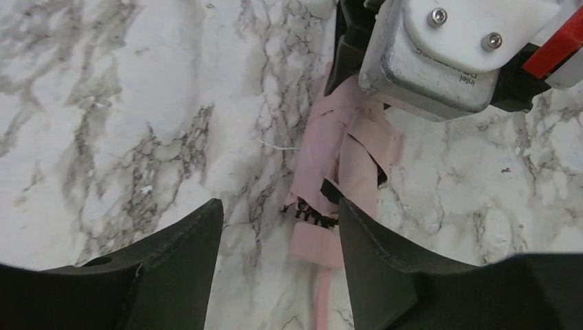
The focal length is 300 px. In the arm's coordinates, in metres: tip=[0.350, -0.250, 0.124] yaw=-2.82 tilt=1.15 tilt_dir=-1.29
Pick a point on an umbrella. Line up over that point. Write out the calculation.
Umbrella: at (347, 152)
Spot straight below the gripper: (275, 225)
Error right in the picture ≈ 0.046 m
Error up in the picture ≈ 0.041 m
Picture right, in the arm's axes = (cos(yaw), sin(yaw)) = (cos(-2.82), sin(-2.82)) = (-0.949, -0.316)
Picture up, in the arm's axes = (-sin(yaw), cos(yaw)) = (0.316, -0.949)
Move = error right × picture right + error up × picture up = 0.046 × (-0.949, -0.316) + 0.041 × (0.316, -0.949) = (-0.031, -0.053) m
Target = tip + move = (0.350, -0.250) + (-0.031, -0.053) = (0.319, -0.303) m
Length of the move = √((-0.031)² + (-0.053)²) = 0.061 m
Lined up before the move (within 0.02 m)? 0.061 ≥ 0.02, so no
